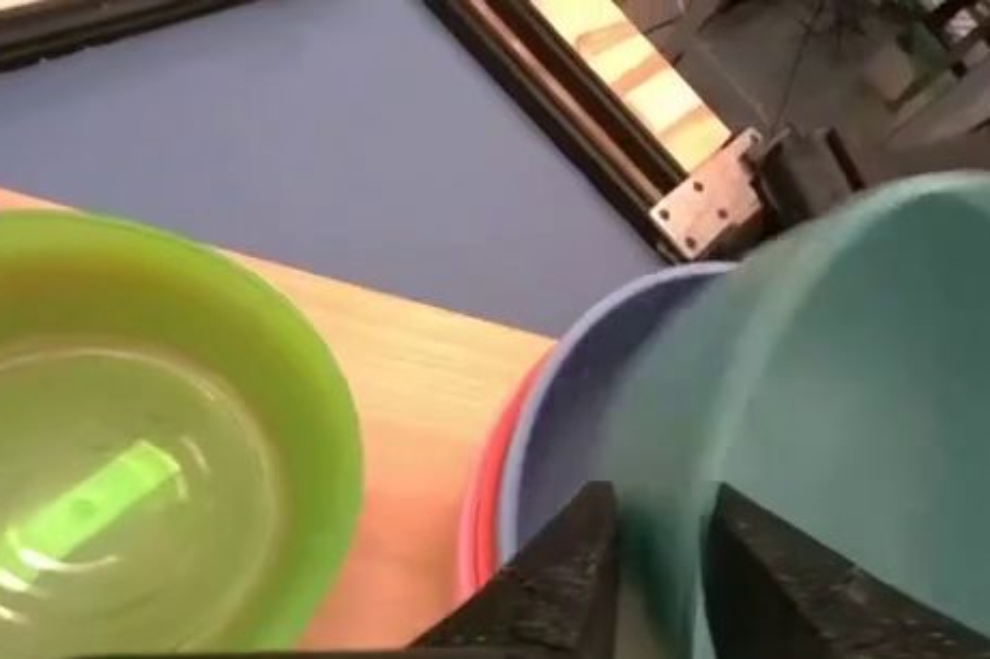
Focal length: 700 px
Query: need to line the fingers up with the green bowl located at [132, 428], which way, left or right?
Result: left
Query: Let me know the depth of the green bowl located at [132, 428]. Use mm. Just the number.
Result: 182
